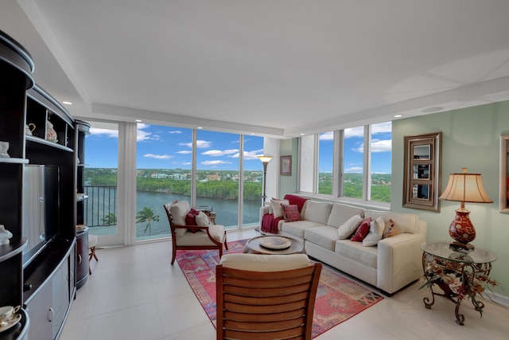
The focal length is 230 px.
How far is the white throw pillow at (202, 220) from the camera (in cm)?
360.2
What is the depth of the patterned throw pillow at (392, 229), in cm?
306.8
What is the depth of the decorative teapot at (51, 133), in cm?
202.1
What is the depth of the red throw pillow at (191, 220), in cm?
359.2
